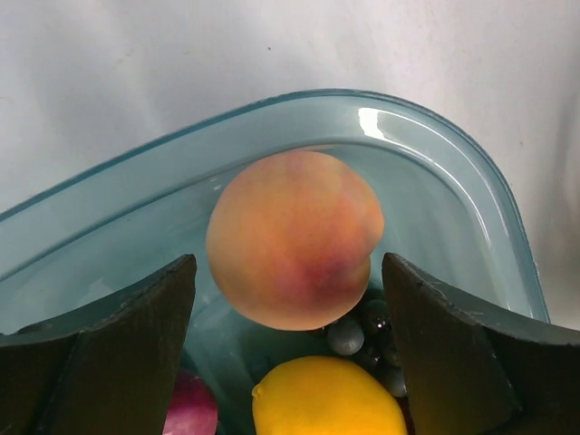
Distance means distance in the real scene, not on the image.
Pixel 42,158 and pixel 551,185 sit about 27.4 cm from each other.
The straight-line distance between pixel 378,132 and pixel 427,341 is 6.2 cm.
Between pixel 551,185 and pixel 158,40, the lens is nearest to pixel 158,40.
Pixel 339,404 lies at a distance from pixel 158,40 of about 17.9 cm.
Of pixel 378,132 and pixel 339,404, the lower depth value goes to pixel 378,132.
